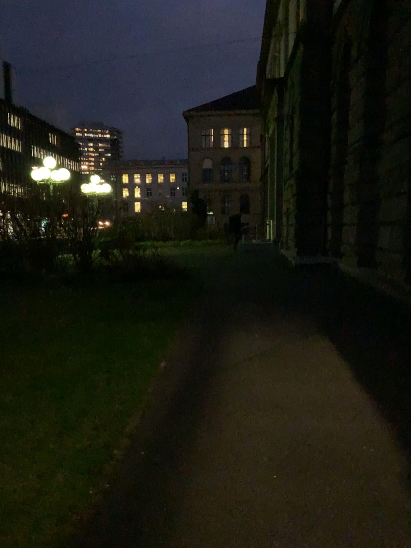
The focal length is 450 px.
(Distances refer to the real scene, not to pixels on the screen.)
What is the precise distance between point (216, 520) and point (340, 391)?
185 cm

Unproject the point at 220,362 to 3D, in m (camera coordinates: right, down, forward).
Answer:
(0.16, 0.95, 4.62)

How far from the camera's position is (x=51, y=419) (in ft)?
10.9

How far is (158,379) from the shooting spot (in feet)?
13.8

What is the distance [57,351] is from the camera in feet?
16.0

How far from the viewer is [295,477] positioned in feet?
8.44

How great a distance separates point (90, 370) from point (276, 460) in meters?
2.23

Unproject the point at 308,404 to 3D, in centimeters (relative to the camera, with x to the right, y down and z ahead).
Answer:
(81, 106, 353)

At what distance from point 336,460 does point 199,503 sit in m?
0.90

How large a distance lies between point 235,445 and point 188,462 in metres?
0.35

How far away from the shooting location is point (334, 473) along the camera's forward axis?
103 inches

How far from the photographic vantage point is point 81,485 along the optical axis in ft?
8.27

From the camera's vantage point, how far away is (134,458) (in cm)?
282

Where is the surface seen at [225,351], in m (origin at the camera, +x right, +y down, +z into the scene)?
(0.22, 0.90, 4.95)

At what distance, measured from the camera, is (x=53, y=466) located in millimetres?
2697

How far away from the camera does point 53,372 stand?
4.27m
